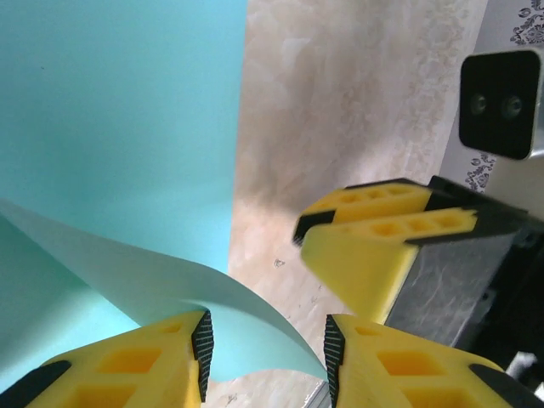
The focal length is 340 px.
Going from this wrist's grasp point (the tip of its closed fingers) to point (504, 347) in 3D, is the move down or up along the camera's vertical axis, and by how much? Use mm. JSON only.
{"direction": "down", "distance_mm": 19}

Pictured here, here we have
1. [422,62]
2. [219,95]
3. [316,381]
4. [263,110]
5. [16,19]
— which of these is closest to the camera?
[16,19]

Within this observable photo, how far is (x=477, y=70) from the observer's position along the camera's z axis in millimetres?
145

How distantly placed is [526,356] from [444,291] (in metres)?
0.040

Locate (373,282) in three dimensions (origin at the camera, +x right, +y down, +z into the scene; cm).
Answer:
(3.6, 2.6, 11.4)

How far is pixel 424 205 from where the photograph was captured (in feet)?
0.490

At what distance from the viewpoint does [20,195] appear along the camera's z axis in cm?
7.5

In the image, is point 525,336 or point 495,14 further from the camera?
point 495,14

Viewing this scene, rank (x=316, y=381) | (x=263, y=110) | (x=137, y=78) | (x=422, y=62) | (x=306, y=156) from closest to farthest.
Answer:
(x=137, y=78) → (x=263, y=110) → (x=306, y=156) → (x=422, y=62) → (x=316, y=381)

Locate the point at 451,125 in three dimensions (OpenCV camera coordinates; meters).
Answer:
(0.294, -0.129, 0.526)

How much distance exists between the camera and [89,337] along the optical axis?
101 mm

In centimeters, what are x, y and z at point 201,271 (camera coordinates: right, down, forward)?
(-1.9, 1.9, 9.6)

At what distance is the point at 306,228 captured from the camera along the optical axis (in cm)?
14.2

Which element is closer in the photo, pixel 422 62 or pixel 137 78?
pixel 137 78

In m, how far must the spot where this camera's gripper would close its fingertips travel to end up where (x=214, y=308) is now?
0.024

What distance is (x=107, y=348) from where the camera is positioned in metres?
0.070

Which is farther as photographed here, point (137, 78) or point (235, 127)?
point (235, 127)

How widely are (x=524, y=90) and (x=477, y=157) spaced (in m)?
0.546

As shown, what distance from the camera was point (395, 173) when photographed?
0.333 metres

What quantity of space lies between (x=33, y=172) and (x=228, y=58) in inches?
2.72

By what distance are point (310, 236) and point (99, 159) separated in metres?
0.076

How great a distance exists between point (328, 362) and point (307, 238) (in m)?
0.046

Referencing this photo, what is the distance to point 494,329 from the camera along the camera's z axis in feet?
0.427

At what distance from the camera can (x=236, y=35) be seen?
4.43 inches

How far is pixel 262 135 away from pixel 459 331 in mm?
107

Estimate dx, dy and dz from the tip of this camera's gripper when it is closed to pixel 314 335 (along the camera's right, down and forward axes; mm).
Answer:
(39, 72, 182)

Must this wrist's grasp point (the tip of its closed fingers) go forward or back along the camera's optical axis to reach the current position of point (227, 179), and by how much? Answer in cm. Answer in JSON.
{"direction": "forward", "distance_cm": 3.7}
